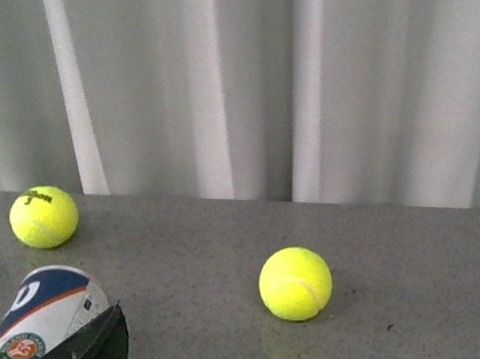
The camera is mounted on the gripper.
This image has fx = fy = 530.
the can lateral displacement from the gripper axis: 19.8 cm left.
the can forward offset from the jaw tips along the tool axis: 25.3 cm.
